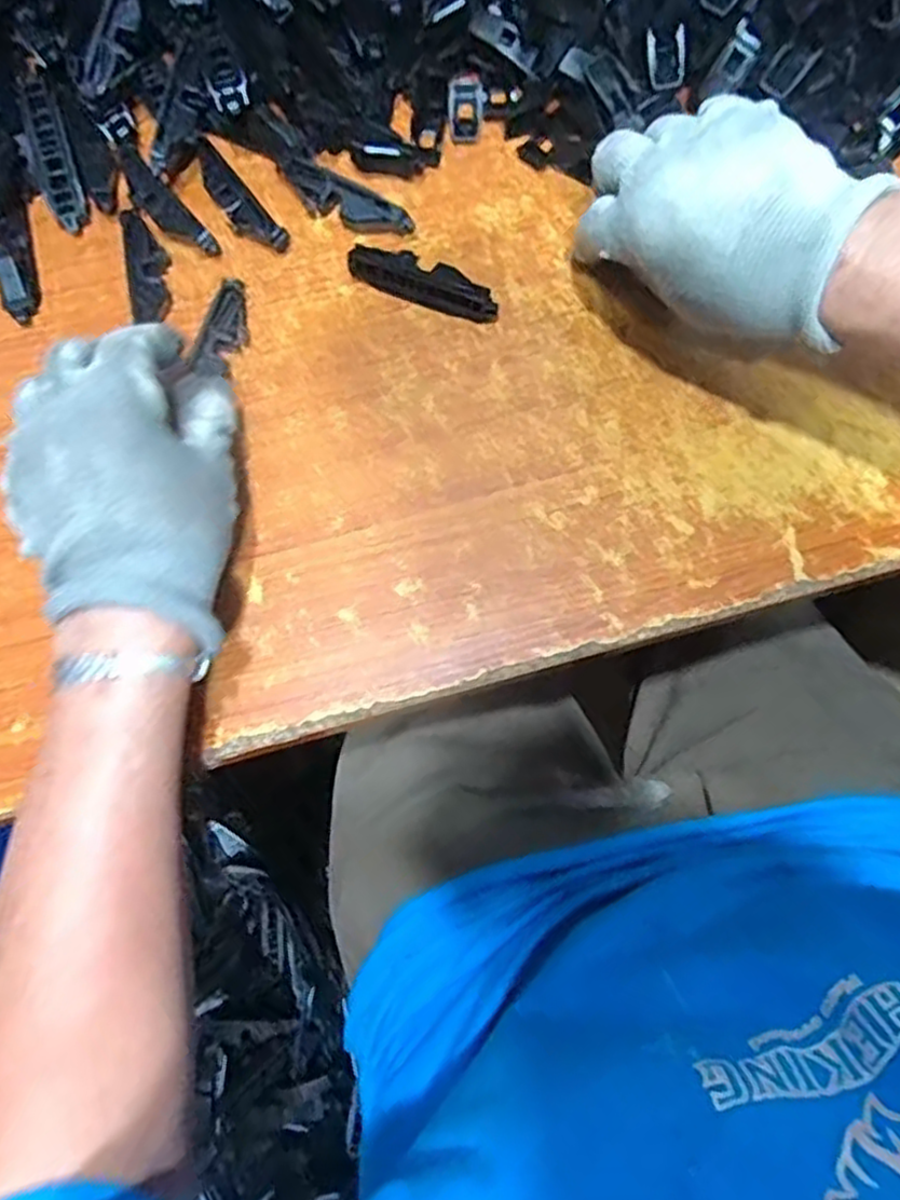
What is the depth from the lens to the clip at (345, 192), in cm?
40.0
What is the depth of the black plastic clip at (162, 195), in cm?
40.0
